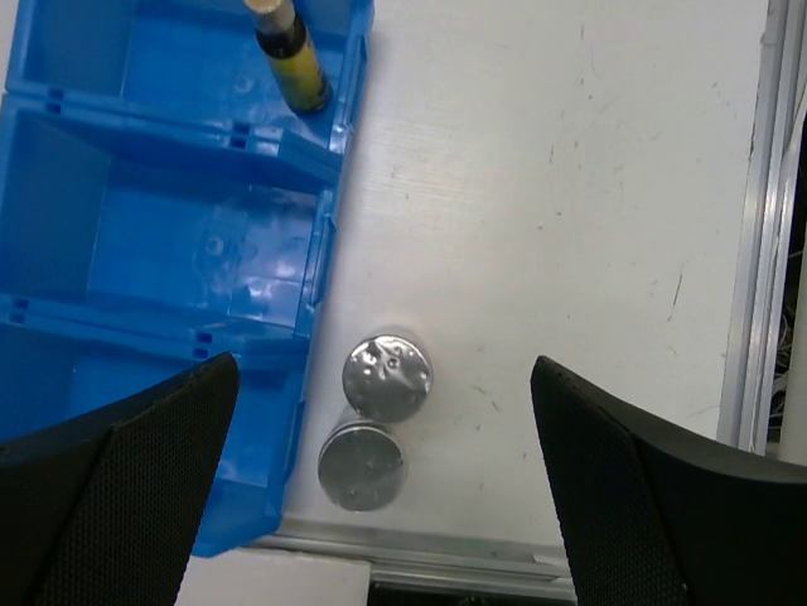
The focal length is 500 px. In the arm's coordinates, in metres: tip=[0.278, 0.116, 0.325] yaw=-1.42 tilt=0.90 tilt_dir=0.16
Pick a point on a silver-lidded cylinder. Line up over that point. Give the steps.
Silver-lidded cylinder: at (387, 375)
Going straight down, the gripper lands at: (397, 341)
Gap right in the picture ≈ -0.005 m
Gap up in the picture ≈ -0.021 m
Picture right, in the arm's axes = (cos(yaw), sin(yaw)) = (cos(-1.42), sin(-1.42)) = (0.150, -0.989)
Picture up, in the arm's axes = (-sin(yaw), cos(yaw)) = (0.989, 0.150)
Move = gap right × picture right + gap up × picture up = -0.005 × (0.150, -0.989) + (-0.021) × (0.989, 0.150) = (-0.022, 0.002) m
New position = tip + move = (0.278, 0.116) + (-0.022, 0.002) = (0.256, 0.118) m
Length of the move = √((-0.022)² + 0.002²) = 0.022 m
Lined up already (within 0.02 m)? 0.022 ≥ 0.02, so no
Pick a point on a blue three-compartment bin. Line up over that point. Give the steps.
Blue three-compartment bin: at (169, 198)
Going straight down, the gripper lands at: (397, 341)
Gap right in the picture ≈ -0.217 m
Gap up in the picture ≈ 0.124 m
Picture right, in the arm's axes = (cos(yaw), sin(yaw)) = (cos(-1.42), sin(-1.42)) = (0.150, -0.989)
Picture up, in the arm's axes = (-sin(yaw), cos(yaw)) = (0.989, 0.150)
Move = gap right × picture right + gap up × picture up = -0.217 × (0.150, -0.989) + 0.124 × (0.989, 0.150) = (0.090, 0.233) m
New position = tip + move = (0.278, 0.116) + (0.090, 0.233) = (0.368, 0.349) m
Length of the move = √(0.090² + 0.233²) = 0.250 m
Lined up already (within 0.02 m)? 0.250 ≥ 0.02, so no
